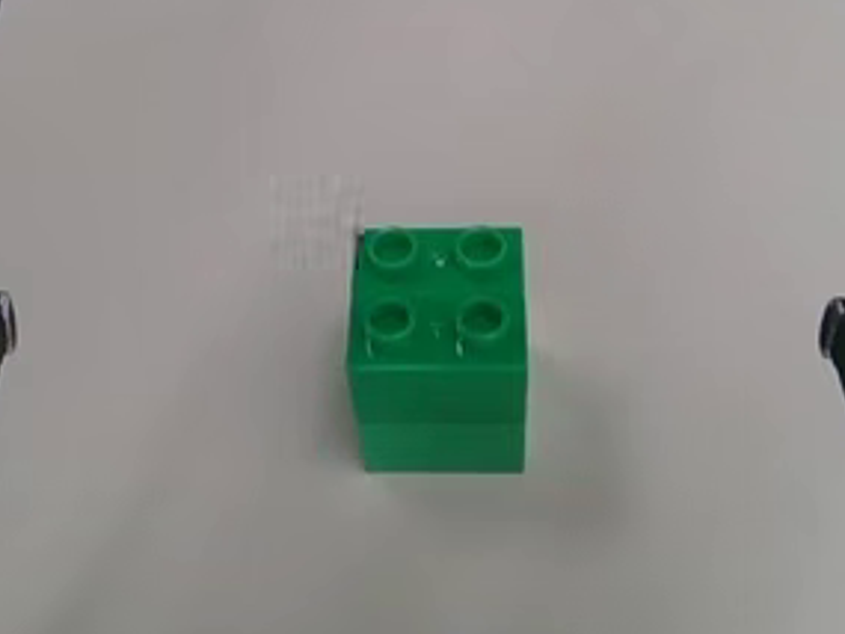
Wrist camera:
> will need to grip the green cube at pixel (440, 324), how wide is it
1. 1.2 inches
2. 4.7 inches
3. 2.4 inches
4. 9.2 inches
1.
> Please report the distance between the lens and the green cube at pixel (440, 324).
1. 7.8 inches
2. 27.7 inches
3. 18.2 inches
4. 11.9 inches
1.
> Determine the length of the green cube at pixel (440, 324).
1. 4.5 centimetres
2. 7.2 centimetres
1.
